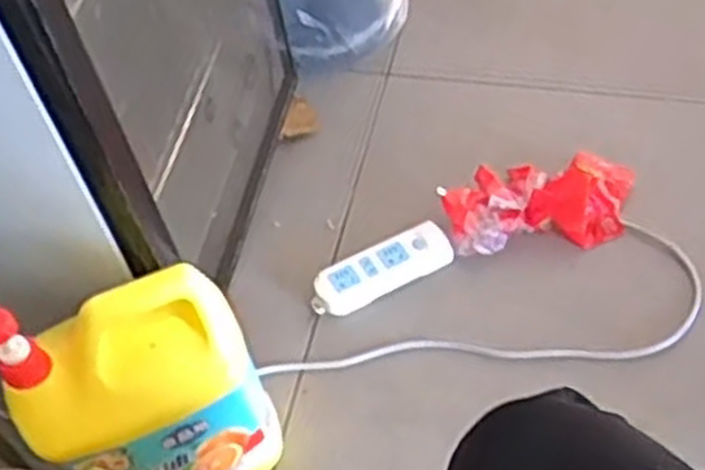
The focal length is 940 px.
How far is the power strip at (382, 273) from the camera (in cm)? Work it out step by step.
Opposite edges: (310, 305), (448, 237)
Physical size: about 17.6 cm
Apparent size = sqrt((448 - 310)^2 + (305 - 237)^2) = 154 px
Depth = focal length * physical size / apparent size = 940 * 17.6 / 154 = 107.4 cm
